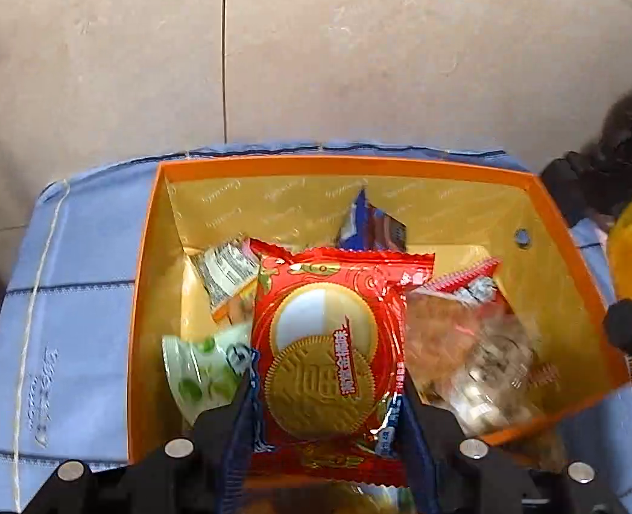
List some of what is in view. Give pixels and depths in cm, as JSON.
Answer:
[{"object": "blue cloth", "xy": [70, 311], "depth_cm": 29.3}, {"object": "red biscuit packet", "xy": [330, 341], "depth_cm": 10.2}, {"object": "open orange box", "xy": [348, 163], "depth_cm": 28.1}]

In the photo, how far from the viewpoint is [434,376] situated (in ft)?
0.732

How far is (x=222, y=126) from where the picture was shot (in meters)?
0.376

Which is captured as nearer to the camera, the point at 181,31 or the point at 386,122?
the point at 181,31

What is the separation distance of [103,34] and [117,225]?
0.200m

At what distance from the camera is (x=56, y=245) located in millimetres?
330

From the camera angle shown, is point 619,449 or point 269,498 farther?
point 619,449

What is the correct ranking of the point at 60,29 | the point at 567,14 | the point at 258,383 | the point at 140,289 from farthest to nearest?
the point at 567,14 → the point at 60,29 → the point at 140,289 → the point at 258,383

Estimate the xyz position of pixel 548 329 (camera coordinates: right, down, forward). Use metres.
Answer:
(0.217, 0.063, 0.291)

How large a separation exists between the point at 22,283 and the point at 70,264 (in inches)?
2.52

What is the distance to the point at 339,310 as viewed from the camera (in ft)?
0.340

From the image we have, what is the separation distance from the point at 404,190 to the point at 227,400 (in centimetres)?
22.2

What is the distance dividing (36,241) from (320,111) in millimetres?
349

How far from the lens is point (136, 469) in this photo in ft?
0.214

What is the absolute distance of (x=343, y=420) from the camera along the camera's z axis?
0.315 feet

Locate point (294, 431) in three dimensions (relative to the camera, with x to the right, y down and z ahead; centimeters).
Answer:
(-0.6, 4.9, 9.6)

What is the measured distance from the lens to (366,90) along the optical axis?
36.0 centimetres

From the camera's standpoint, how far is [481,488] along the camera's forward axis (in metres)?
0.058
